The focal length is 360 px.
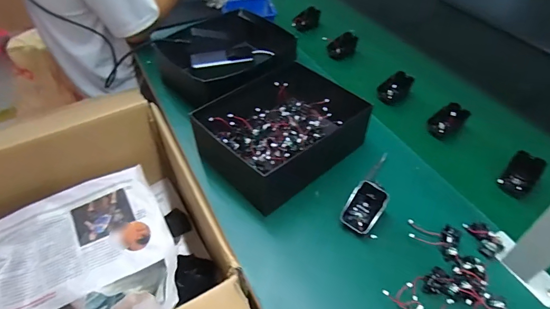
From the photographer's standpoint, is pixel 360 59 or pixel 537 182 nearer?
pixel 537 182

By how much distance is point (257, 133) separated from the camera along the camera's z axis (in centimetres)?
60.0

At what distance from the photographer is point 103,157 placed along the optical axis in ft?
2.35

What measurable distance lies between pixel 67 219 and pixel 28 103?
0.82 m

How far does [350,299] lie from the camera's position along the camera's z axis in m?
0.48

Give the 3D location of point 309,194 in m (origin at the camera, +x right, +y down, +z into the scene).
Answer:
(0.053, 0.063, 0.559)

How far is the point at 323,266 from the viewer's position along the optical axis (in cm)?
50.2

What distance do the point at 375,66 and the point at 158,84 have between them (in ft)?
1.53

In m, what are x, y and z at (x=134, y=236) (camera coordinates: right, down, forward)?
(-0.235, 0.137, 0.600)

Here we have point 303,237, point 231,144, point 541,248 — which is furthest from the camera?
point 231,144

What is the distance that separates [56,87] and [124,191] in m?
0.76

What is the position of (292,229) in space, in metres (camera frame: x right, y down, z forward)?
(0.025, 0.111, 0.529)

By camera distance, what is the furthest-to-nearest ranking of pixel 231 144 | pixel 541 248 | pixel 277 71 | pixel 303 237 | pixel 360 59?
pixel 360 59 → pixel 277 71 → pixel 231 144 → pixel 303 237 → pixel 541 248

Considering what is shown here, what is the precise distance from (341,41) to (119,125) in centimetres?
50.0

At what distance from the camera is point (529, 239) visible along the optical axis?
0.43m

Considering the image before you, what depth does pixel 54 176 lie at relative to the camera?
0.69 metres

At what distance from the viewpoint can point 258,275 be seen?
0.49m

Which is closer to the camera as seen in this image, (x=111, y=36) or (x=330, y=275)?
(x=330, y=275)

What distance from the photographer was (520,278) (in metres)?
0.46

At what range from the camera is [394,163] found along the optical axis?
0.59 m

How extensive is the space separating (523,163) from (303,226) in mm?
357

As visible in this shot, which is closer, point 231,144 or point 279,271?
point 279,271
